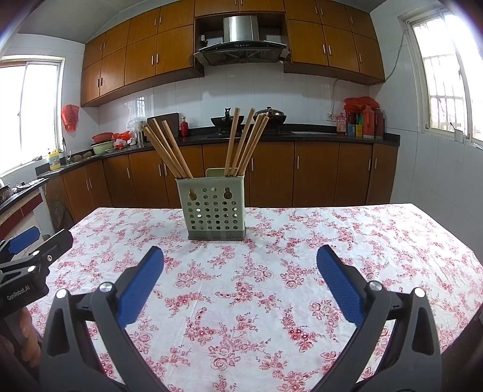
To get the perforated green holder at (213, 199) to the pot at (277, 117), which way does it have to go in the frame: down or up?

up

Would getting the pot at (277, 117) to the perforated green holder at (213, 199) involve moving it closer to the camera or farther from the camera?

closer

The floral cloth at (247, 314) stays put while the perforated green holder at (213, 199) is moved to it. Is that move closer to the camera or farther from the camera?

closer

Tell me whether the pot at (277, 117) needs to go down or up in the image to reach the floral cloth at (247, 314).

down

